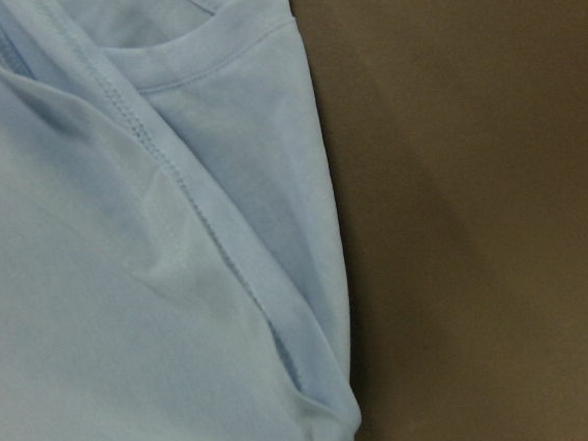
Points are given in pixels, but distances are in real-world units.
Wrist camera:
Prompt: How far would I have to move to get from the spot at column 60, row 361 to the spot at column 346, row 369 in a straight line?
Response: 4.8 inches.

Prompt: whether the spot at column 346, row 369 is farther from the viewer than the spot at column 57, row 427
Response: No.

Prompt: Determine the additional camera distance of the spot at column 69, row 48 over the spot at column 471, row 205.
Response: 1.1 inches.

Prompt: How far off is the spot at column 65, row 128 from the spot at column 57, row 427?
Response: 5.0 inches.

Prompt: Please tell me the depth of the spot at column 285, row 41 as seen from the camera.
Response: 7.1 inches.

